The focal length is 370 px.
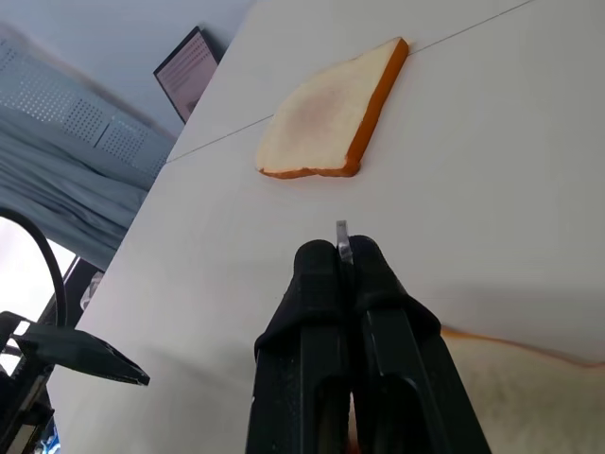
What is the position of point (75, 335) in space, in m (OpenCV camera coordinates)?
(-0.103, 0.050, 0.171)

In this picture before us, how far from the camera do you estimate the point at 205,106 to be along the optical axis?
645 mm

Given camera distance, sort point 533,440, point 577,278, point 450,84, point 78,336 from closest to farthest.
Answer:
1. point 533,440
2. point 577,278
3. point 78,336
4. point 450,84

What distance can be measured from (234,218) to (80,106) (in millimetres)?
1361

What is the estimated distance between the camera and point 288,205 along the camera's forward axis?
0.283 m

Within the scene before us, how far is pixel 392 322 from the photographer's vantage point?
0.064 metres

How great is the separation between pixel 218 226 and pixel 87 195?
116.5 centimetres

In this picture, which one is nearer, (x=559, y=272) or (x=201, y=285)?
(x=559, y=272)

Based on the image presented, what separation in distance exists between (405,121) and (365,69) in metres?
0.069

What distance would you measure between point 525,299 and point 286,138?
23.0cm

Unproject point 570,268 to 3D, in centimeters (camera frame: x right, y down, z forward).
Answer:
(9.3, 1.4, 12.7)

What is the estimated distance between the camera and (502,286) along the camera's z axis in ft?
0.461

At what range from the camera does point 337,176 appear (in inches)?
9.98

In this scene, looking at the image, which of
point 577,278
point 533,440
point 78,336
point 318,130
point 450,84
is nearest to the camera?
point 533,440

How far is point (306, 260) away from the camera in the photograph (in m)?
0.083

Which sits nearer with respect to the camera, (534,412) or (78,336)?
(534,412)

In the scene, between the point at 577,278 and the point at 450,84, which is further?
the point at 450,84

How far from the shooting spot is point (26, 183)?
1223 millimetres

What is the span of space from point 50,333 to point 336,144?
0.196 metres

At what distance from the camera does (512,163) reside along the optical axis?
164mm

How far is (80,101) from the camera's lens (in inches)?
54.45

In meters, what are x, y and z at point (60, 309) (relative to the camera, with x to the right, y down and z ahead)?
(-0.144, 0.049, 0.223)

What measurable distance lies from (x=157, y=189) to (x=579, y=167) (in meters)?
0.581
